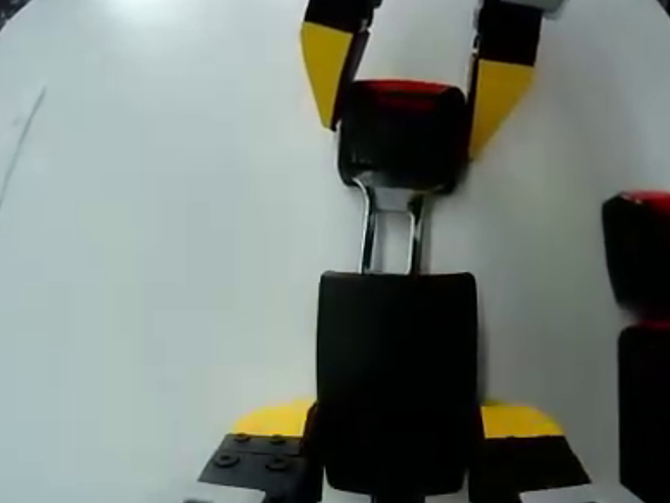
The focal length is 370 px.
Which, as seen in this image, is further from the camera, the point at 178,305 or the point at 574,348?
the point at 178,305

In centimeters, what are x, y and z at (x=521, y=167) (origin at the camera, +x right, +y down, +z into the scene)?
(8.2, -3.7, 14.4)

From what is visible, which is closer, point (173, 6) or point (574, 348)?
point (574, 348)

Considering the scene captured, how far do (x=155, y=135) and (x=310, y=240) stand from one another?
116 mm

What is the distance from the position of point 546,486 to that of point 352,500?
0.291ft

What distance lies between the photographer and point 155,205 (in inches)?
6.70

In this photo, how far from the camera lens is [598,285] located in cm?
12.4

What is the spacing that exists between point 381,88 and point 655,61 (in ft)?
0.657

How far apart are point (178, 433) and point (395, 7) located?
0.828ft

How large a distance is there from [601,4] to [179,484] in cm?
38.7

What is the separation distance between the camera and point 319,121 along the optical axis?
0.166 metres

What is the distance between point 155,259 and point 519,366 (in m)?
0.166

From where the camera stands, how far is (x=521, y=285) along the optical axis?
13.1 cm

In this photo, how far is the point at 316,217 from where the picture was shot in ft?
0.504

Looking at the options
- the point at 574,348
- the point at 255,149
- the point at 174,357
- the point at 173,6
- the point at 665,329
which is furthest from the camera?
the point at 173,6

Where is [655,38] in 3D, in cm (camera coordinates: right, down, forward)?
(22.3, -15.2, 15.1)

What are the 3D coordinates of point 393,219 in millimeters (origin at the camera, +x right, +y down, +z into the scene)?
(24, -13, 147)

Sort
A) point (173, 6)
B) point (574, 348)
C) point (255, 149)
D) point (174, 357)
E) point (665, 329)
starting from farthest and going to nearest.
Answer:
point (173, 6) → point (255, 149) → point (174, 357) → point (574, 348) → point (665, 329)

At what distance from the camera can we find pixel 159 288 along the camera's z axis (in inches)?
6.21

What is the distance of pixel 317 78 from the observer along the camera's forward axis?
13.0cm

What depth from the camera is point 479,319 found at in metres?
0.131

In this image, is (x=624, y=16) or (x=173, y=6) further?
(x=173, y=6)

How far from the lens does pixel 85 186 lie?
185 millimetres
